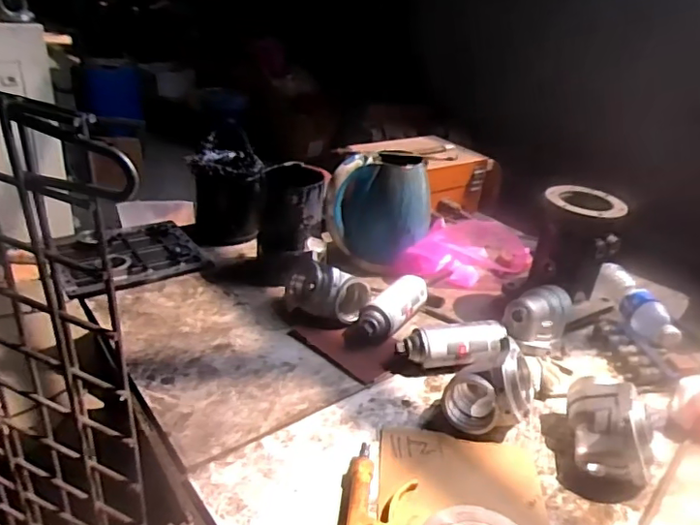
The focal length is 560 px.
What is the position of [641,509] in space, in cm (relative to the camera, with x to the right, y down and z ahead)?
(32.9, 27.8, 63.2)

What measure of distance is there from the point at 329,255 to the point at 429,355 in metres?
0.337

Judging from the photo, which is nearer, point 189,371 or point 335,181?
point 189,371

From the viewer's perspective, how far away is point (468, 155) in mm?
1276

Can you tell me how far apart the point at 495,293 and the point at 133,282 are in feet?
2.092

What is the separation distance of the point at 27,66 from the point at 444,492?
1745mm

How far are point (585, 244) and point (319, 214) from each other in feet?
1.455

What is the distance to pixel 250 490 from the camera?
606mm

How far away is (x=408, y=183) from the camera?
100.0 cm

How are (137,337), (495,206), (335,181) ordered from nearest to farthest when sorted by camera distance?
(137,337), (335,181), (495,206)

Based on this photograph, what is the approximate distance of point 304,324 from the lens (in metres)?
0.876

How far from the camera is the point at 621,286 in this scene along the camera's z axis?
1.008 m

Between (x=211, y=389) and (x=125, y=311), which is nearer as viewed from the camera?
(x=211, y=389)

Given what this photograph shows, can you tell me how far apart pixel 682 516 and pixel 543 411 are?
0.192m

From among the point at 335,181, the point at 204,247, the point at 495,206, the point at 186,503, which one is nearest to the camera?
the point at 186,503

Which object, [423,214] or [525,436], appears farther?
[423,214]

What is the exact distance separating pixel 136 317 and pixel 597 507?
684 millimetres

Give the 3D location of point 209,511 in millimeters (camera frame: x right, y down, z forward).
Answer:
(-144, 255, 577)

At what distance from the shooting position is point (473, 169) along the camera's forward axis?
1.267 metres

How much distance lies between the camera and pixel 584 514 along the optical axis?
2.012ft

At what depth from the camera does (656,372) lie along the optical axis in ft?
2.702

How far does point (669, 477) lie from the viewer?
0.676 m

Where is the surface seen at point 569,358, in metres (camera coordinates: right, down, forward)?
(0.343, 0.150, 0.876)
